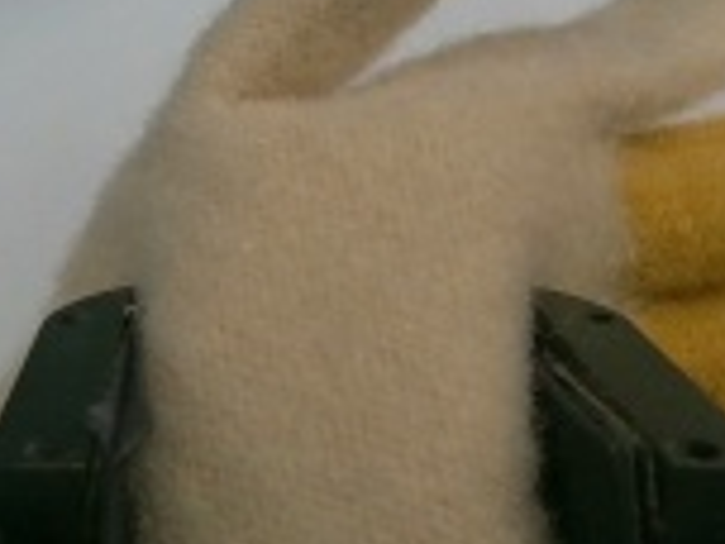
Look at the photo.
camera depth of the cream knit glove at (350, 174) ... 9.0 cm
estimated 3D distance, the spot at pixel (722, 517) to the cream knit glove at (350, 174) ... 4.0 cm
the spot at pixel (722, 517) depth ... 7.3 cm
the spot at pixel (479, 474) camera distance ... 8.1 cm
